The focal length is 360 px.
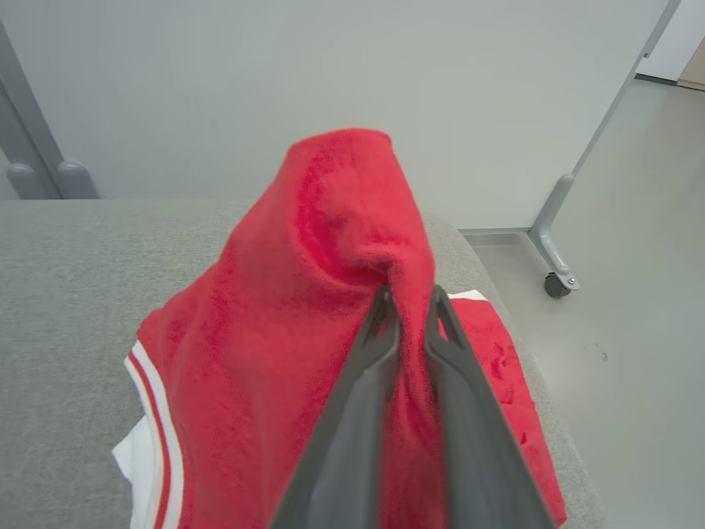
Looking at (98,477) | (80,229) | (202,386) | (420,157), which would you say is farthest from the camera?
(420,157)

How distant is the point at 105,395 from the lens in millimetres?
229

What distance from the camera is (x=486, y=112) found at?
0.62m

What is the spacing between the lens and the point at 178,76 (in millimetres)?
533

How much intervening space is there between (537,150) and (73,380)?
77.9 centimetres

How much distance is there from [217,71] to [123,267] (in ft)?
1.19

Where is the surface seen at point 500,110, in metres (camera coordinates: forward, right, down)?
(0.626, 0.268, -0.281)

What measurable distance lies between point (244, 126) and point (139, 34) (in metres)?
0.17

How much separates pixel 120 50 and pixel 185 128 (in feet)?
0.40

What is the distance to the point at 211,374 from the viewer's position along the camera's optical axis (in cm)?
15.8

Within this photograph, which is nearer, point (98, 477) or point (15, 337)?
point (98, 477)

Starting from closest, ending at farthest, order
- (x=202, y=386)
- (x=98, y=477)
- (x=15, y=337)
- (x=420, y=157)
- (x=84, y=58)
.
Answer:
(x=202, y=386)
(x=98, y=477)
(x=15, y=337)
(x=84, y=58)
(x=420, y=157)

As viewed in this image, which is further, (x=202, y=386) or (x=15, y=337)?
(x=15, y=337)

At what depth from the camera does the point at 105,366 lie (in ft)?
0.79

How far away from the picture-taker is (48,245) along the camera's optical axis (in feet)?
1.02

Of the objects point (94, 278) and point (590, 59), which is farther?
point (590, 59)

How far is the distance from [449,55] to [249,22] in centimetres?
29.7

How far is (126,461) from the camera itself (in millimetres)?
205

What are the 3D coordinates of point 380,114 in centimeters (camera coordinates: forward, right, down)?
(60.6, 4.7, -25.4)

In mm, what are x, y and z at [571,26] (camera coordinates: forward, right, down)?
(536, 355, -389)

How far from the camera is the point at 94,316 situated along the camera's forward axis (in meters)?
0.27

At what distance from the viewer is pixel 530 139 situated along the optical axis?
26.69 inches

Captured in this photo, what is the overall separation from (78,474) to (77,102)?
543 mm
